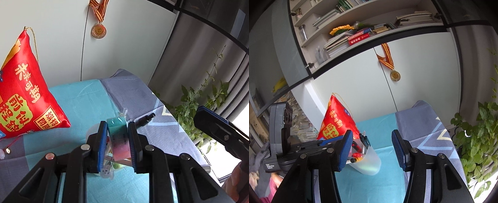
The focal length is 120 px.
I need to know: is pixel (138, 21) nearer the camera than pixel (65, 28) is? Reply YES or NO.
NO
What's the camera's distance to the red pyramid-shaped pouch @ (22, 93)? (Unit: mm) A rough figure will do.
130
How far into the scene is pixel (25, 114), counting from the camera? (Unit: mm) A rough figure will do.
140
Give the 3D distance separating the red pyramid-shaped pouch @ (22, 93) and pixel (132, 33). (Unit: mm) A rough figure will do.
547
